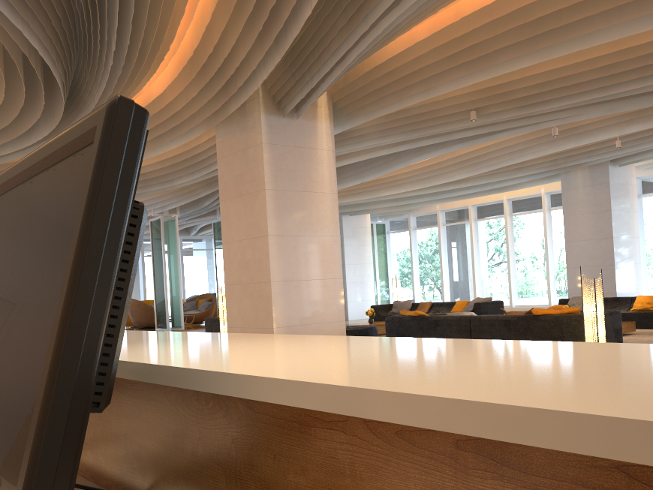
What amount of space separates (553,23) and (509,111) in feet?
9.87

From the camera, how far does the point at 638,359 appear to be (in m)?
0.48

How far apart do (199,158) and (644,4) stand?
8503 millimetres

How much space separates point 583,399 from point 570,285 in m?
16.3

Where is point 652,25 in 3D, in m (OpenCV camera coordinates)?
(3.25, -2.19, 6.55)

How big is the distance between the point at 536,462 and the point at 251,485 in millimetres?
340

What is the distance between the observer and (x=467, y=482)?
429 millimetres

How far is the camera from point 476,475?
423mm

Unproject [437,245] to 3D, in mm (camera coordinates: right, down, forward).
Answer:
(3779, -1, 22545)

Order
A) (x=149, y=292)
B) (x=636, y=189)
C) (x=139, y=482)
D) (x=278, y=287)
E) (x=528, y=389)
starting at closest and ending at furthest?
(x=528, y=389) → (x=139, y=482) → (x=278, y=287) → (x=636, y=189) → (x=149, y=292)

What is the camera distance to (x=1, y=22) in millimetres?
6143

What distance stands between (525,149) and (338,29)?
7645 millimetres

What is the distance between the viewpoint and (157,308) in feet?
63.1

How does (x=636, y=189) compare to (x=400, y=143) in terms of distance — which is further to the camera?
(x=636, y=189)

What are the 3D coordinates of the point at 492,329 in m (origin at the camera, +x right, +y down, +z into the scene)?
(2.35, 1.19, 9.25)

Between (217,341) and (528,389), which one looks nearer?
(528,389)

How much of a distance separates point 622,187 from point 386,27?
10.6 meters

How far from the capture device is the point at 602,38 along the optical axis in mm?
6906

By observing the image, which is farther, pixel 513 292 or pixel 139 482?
pixel 513 292

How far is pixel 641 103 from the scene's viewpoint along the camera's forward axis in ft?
31.7

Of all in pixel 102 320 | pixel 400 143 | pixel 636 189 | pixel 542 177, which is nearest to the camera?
pixel 102 320

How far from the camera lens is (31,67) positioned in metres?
9.44

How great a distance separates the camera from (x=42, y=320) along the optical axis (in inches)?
21.9
